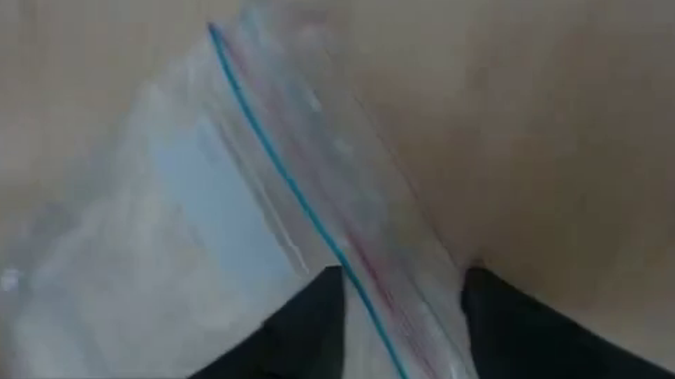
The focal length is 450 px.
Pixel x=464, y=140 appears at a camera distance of 0.096 m.
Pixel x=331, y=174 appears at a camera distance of 0.109 m.
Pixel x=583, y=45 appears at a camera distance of 0.083 m.
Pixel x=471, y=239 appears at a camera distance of 0.100 m.
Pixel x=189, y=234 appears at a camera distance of 0.131 m.
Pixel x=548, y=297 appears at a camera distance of 0.097 m.
